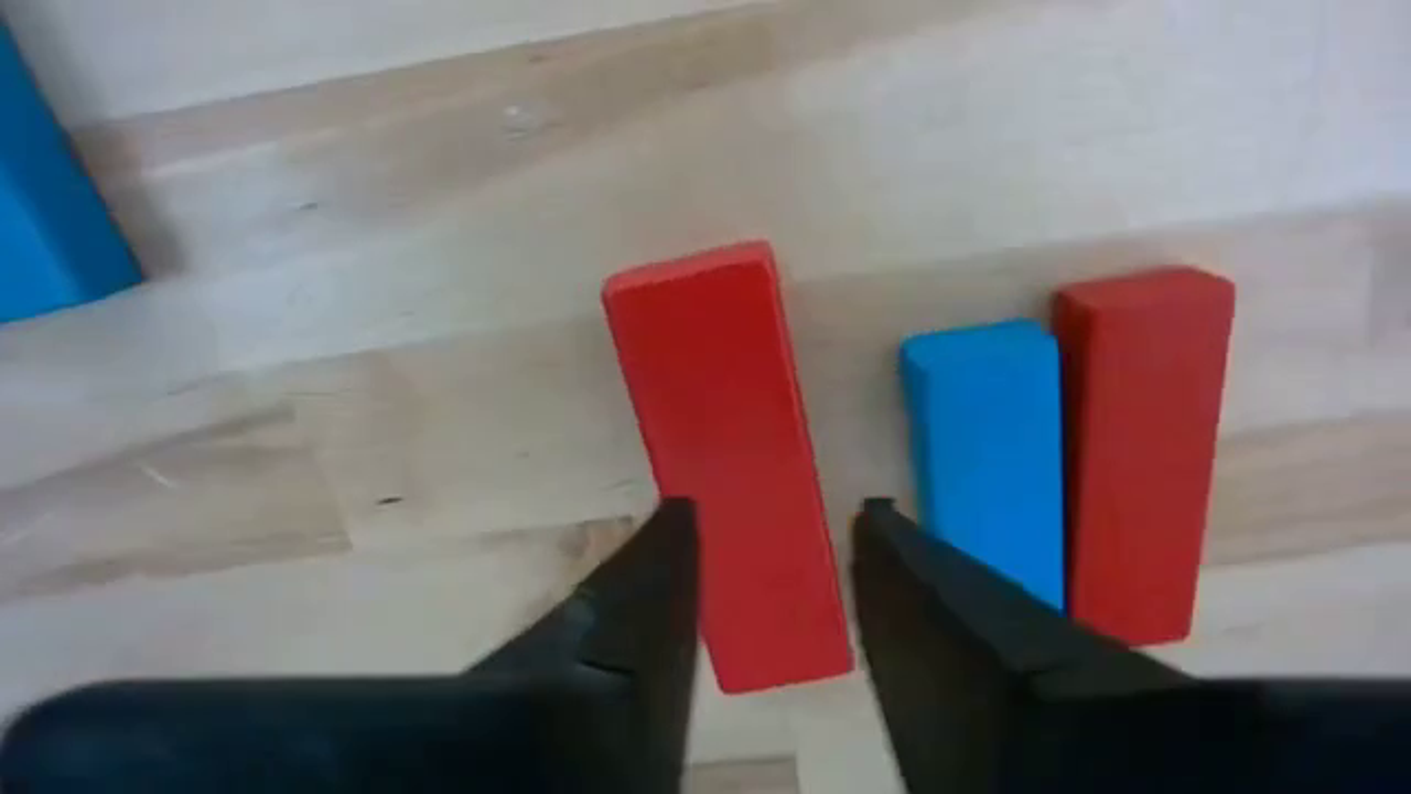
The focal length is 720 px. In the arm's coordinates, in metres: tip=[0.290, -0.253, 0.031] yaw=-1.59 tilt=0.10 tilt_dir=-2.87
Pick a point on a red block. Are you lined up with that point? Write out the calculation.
Red block: at (724, 451)
Going straight down, the gripper lands at: (766, 468)
Gap right in the picture ~ -0.007 m
Gap up in the picture ~ 0.003 m
Picture right, in the arm's axes = (cos(yaw), sin(yaw)) = (cos(-1.59), sin(-1.59)) = (-0.019, -1.000)
Picture up, in the arm's axes = (-sin(yaw), cos(yaw)) = (1.000, -0.019)
Move = gap right * picture right + gap up * picture up = -0.007 * (-0.019, -1.000) + 0.003 * (1.000, -0.019) = (0.003, 0.007) m
Goal = tip + move = (0.290, -0.253) + (0.003, 0.007) = (0.293, -0.246) m
Distance to move = sqrt(0.003**2 + 0.007**2) = 0.008 m
Lined up (within 0.02 m)? 0.008 < 0.02, so yes
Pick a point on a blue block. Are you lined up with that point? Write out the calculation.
Blue block: at (986, 451)
Going straight down, the gripper lands at: (766, 468)
Gap right in the picture ~ 0.039 m
Gap up in the picture ~ 0.002 m
Picture right, in the arm's axes = (cos(yaw), sin(yaw)) = (cos(-1.59), sin(-1.59)) = (-0.019, -1.000)
Picture up, in the arm's axes = (-sin(yaw), cos(yaw)) = (1.000, -0.019)
Move = gap right * picture right + gap up * picture up = 0.039 * (-0.019, -1.000) + 0.002 * (1.000, -0.019) = (0.001, -0.039) m
Goal = tip + move = (0.290, -0.253) + (0.001, -0.039) = (0.291, -0.292) m
Distance to move = sqrt(0.001**2 + (-0.039)**2) = 0.039 m
Lined up (within 0.02 m)? 0.039 >= 0.02, so no
